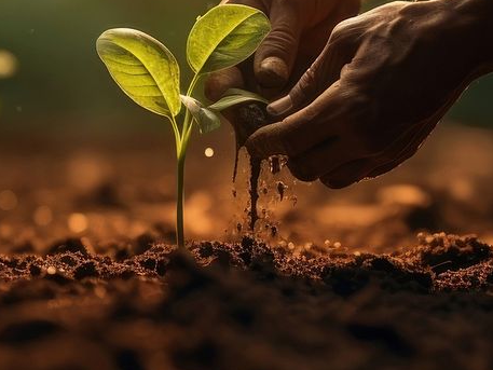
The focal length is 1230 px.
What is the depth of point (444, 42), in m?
0.756
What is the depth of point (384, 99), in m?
0.755
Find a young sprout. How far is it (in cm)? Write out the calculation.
Location: (163, 74)
Edge pixels: (176, 238), (228, 3)
Size in the image = √((228 − 176)² + (238 − 3)²) = 241 px
Actual size ≈ 16.0 cm
Distance from the camera = focal length × actual size / size in the image = 1230 × 16.0 / 241 = 81.7 cm
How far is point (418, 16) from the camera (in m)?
0.765
